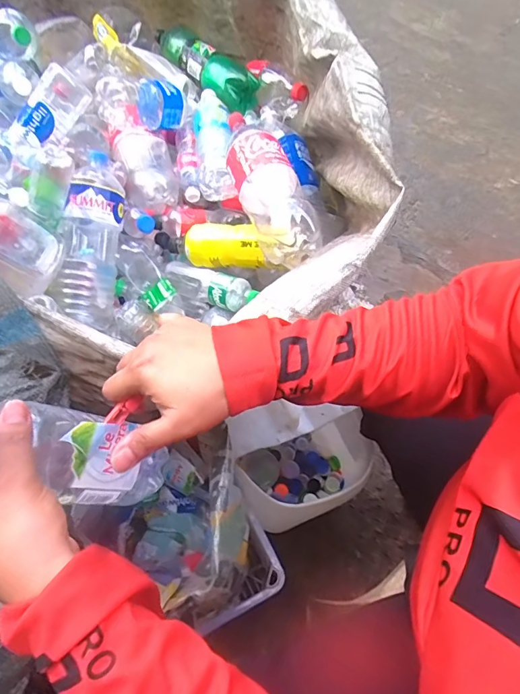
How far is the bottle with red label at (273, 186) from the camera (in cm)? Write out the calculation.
Edges: (234, 125), (302, 261)
True size ~ 25.1 cm
Size in pixels = sqrt((302 - 234)**2 + (261 - 125)**2) = 152 px
Focal length ~ 420 px
Depth = focal length * true size / size in pixels = 420 * 25.1 / 152 = 69.4 cm
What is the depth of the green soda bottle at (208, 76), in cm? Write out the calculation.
Edges: (159, 31), (257, 106)
True size ~ 26.0 cm
Size in pixels = sqrt((257 - 159)**2 + (106 - 31)**2) = 123 px
Depth = focal length * true size / size in pixels = 420 * 26.0 / 123 = 88.8 cm
